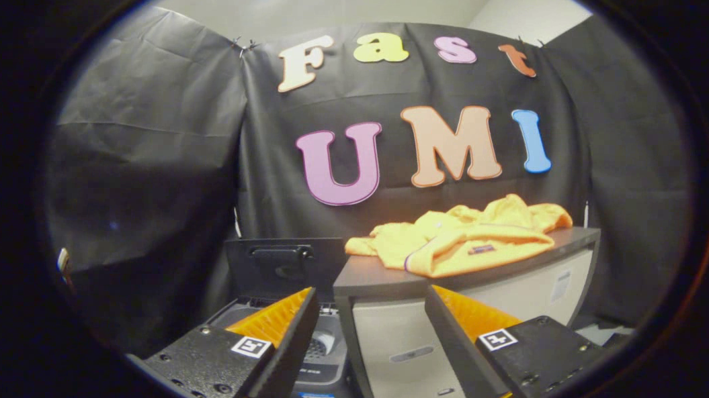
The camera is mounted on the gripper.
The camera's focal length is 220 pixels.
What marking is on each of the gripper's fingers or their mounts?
Each side has a small square black-and-white marker on it.
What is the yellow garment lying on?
It is lying on top of a cabinet with a dark top.
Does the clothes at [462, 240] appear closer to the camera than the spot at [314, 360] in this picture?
Yes
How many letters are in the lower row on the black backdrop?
Three letters
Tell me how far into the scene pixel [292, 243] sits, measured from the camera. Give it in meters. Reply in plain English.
The camera is 0.517 m from pixel [292, 243].
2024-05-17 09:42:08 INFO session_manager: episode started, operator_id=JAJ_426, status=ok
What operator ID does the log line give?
The operator ID in the log line is JAJ_426.
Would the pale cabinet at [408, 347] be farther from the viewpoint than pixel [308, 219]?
No
